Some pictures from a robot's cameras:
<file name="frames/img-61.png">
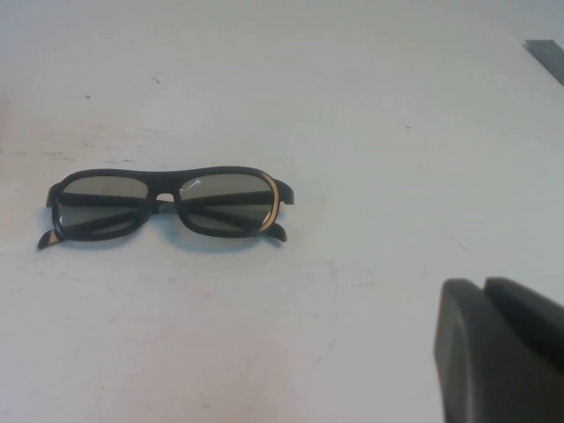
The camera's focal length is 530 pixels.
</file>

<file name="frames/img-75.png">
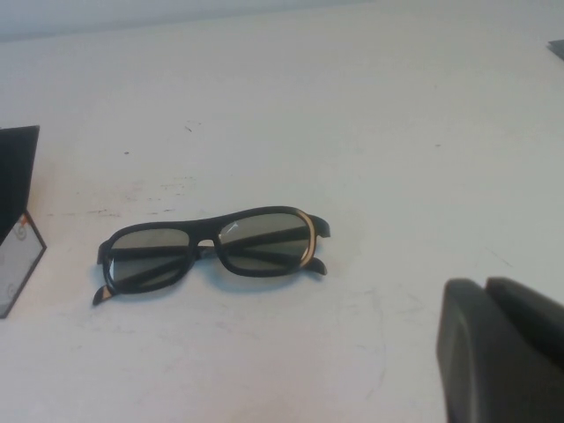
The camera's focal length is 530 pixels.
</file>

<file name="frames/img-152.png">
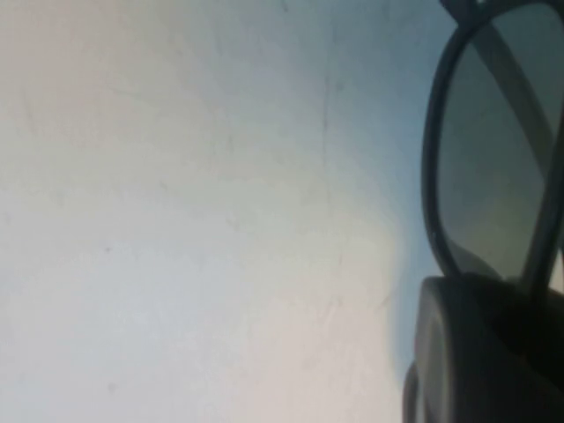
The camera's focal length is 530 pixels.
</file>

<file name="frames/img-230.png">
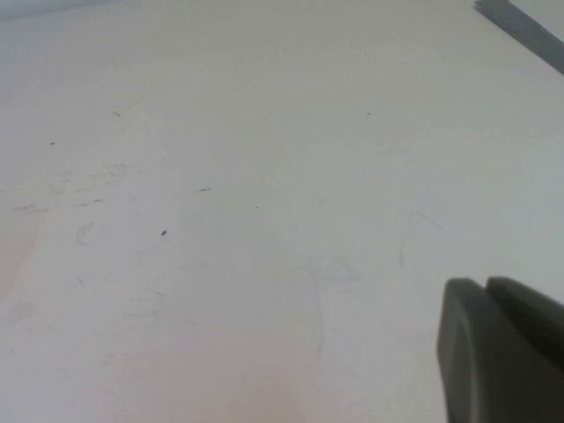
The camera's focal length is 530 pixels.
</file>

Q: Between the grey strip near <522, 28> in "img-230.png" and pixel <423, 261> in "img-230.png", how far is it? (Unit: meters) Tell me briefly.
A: ~0.331 meters
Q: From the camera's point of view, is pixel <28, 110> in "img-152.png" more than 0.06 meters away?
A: Yes.
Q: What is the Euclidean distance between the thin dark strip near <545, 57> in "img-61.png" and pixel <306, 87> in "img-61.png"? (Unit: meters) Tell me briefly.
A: Around 0.264 meters.
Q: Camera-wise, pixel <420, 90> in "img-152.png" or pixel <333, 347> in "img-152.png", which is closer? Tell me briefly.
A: Going with pixel <420, 90> in "img-152.png".
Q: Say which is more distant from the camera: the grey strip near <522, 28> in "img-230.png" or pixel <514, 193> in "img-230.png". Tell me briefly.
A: The grey strip near <522, 28> in "img-230.png", I'd say.
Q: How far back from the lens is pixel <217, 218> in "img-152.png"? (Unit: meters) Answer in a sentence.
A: The camera is 0.160 meters from pixel <217, 218> in "img-152.png".
